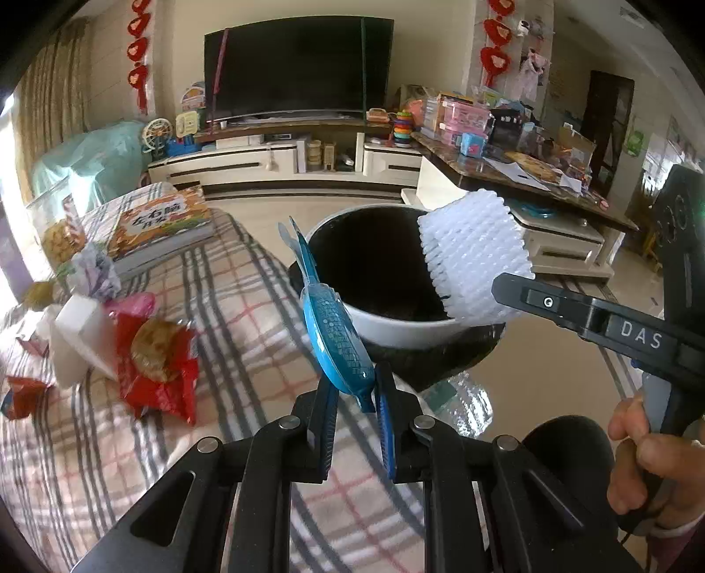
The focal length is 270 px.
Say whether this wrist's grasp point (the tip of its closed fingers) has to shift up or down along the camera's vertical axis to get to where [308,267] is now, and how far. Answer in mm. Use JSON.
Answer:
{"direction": "up", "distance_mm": 52}

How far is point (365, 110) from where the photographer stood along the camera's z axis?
1.339 meters

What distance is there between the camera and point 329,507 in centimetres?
12.5

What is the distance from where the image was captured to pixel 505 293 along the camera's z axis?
0.139 metres

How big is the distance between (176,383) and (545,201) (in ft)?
3.650

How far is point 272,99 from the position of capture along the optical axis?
50.96 inches

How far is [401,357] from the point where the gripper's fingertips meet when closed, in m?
0.080

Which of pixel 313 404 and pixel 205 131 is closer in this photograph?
pixel 313 404

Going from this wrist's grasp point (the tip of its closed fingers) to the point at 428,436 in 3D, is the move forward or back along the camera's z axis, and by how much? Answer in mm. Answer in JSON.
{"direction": "back", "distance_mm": 60}

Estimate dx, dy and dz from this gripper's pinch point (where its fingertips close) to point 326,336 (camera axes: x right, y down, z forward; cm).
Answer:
(-1.1, -2.2, -2.7)

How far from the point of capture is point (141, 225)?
0.952 feet

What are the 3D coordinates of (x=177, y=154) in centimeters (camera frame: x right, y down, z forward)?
(-124.4, -102.7, 137.5)

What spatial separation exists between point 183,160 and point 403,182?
1.467m

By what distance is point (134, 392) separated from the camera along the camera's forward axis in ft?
0.412

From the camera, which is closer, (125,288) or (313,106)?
(125,288)

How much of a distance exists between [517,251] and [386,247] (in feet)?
0.707

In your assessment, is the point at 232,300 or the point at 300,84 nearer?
the point at 232,300

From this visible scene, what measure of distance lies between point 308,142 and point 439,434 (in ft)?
5.686

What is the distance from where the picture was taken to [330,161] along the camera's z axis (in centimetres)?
153.7

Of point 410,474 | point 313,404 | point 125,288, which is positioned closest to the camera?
point 410,474

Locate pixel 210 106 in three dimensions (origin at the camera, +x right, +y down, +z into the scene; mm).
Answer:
(-945, -1266, 1224)

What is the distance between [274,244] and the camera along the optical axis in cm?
118.8

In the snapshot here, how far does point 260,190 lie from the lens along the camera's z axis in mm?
1563

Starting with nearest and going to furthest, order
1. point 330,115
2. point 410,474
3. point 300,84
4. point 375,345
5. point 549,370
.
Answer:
1. point 410,474
2. point 375,345
3. point 549,370
4. point 300,84
5. point 330,115

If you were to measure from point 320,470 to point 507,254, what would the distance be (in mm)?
156

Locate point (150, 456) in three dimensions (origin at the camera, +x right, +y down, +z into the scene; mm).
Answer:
(-142, 106, 123)
